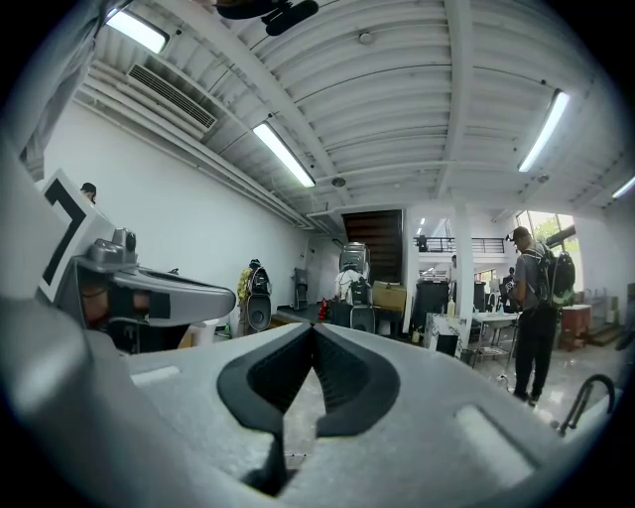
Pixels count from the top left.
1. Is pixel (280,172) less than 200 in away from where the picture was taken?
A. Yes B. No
A. Yes
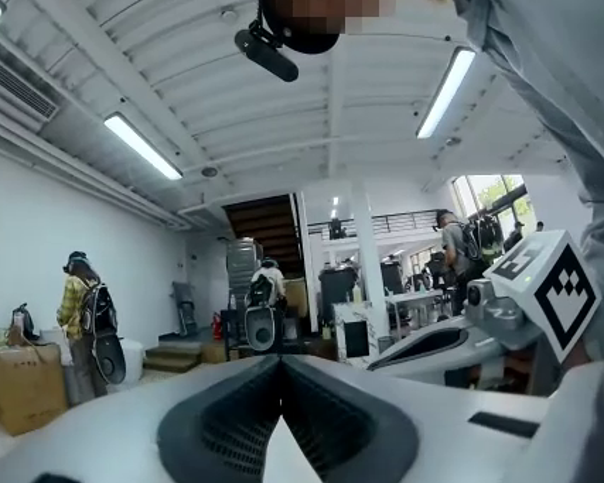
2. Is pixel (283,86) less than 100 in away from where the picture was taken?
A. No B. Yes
B. Yes
